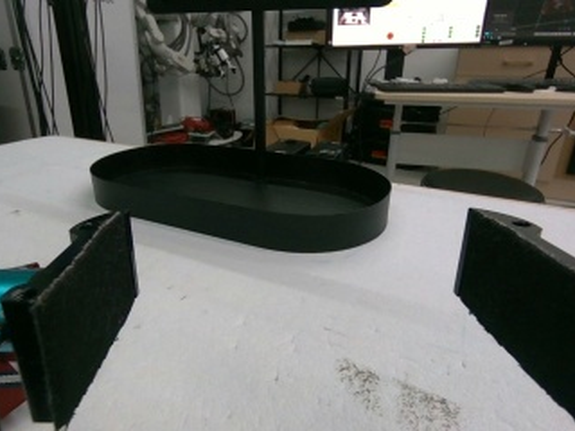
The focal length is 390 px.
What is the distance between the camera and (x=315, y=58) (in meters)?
3.361

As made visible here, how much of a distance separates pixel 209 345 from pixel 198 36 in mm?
3376

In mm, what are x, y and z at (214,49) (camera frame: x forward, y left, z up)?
(3084, 587, 1333)

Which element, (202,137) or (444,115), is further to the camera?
(202,137)

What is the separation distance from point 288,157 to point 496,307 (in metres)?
0.347

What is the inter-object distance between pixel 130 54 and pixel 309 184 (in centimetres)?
238.5

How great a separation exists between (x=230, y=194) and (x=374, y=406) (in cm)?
26.4

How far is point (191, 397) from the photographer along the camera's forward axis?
0.160m

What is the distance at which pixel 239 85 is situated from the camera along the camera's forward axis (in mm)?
3618

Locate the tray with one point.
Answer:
(243,198)

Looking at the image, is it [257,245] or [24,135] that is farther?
[24,135]

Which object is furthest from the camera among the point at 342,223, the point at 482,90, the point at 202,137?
the point at 202,137

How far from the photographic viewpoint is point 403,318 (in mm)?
215

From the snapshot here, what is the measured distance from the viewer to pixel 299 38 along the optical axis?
3243mm

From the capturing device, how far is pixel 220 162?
455 millimetres

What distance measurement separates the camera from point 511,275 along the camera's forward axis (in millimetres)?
86

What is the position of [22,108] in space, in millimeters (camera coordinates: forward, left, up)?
(1950, 1407, 569)

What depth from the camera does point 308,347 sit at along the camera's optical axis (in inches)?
7.54
